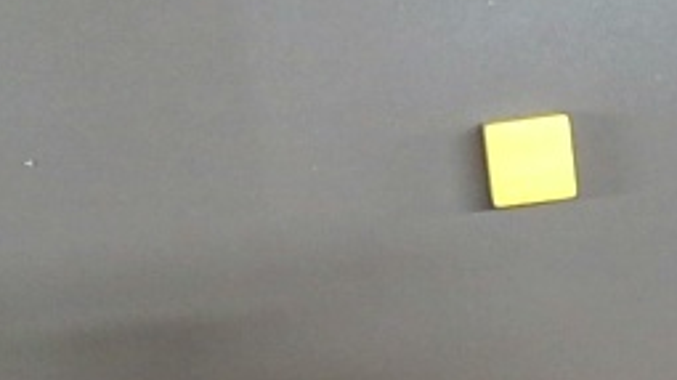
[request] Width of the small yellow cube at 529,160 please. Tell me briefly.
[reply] For the small yellow cube at 529,160, the width is 5.4 cm.
